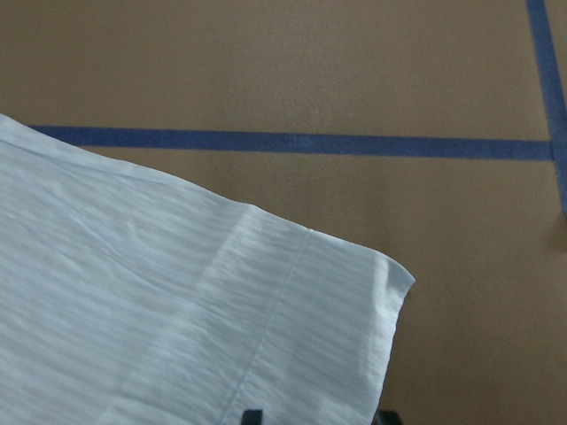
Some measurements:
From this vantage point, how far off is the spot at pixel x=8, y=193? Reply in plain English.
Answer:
The camera is 18.4 centimetres from the spot at pixel x=8, y=193.
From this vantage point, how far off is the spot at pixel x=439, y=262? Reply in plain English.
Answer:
About 17.4 centimetres from the camera.
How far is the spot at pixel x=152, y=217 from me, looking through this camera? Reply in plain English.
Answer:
About 17.9 centimetres.
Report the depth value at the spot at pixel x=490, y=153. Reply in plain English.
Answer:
Approximately 18.9 centimetres.
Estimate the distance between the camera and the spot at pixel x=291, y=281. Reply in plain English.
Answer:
16.8 centimetres or so.
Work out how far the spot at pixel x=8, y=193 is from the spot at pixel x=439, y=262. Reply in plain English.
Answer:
Roughly 19.2 centimetres.
